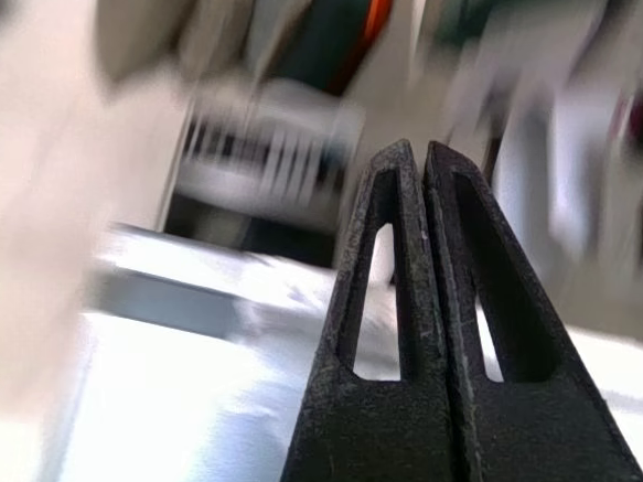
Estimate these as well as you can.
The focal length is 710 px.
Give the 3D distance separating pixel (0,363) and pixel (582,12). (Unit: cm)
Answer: Roughly 130.8 cm.
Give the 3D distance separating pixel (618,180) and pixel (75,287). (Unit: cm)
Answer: Roughly 133.1 cm.
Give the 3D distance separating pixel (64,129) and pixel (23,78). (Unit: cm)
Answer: Roughly 15.6 cm.
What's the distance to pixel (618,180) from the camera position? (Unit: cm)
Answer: About 45.7 cm from the camera.
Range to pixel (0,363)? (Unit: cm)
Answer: The depth is 147.1 cm.
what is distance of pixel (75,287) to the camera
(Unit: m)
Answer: Depth: 1.570 m.
